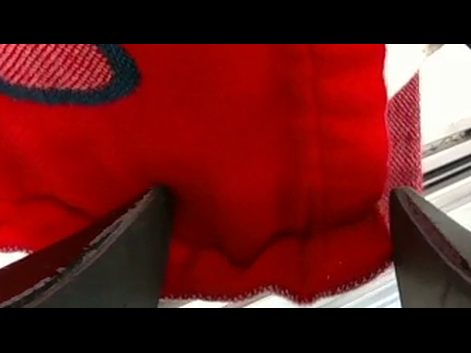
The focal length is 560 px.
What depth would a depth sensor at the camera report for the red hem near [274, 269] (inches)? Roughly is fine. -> 6 inches
